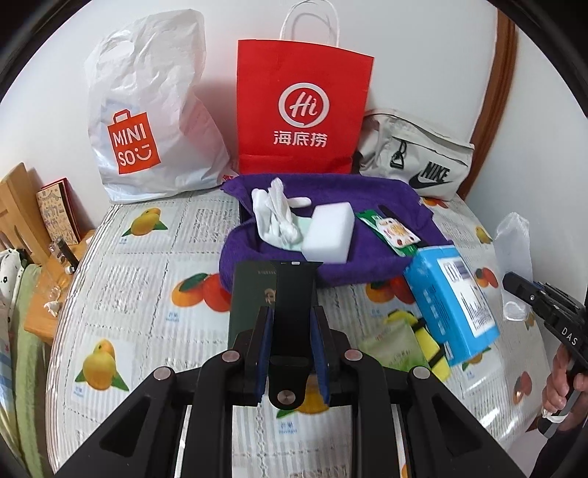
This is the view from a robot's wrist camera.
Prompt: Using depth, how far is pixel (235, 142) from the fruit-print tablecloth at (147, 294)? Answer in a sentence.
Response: Going straight from pixel (235, 142) to the fruit-print tablecloth at (147, 294) covers 319 mm.

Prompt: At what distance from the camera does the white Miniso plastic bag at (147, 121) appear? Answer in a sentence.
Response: The camera sees the white Miniso plastic bag at (147, 121) at a depth of 223 mm.

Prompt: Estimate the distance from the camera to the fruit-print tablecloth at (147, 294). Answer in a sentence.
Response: The estimated depth of the fruit-print tablecloth at (147, 294) from the camera is 239 mm.

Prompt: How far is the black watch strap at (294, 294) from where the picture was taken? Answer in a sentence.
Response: The black watch strap at (294, 294) sits 121 mm from the camera.

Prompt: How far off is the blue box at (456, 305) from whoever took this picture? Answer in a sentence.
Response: The range from the camera to the blue box at (456, 305) is 209 mm.

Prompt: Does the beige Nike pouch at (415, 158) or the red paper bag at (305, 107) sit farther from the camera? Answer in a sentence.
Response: In terms of distance to the camera, between the beige Nike pouch at (415, 158) and the red paper bag at (305, 107) the larger belongs to the beige Nike pouch.

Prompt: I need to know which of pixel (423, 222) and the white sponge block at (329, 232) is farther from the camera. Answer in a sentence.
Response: From the camera's viewpoint, the farther of pixel (423, 222) and the white sponge block at (329, 232) is pixel (423, 222).

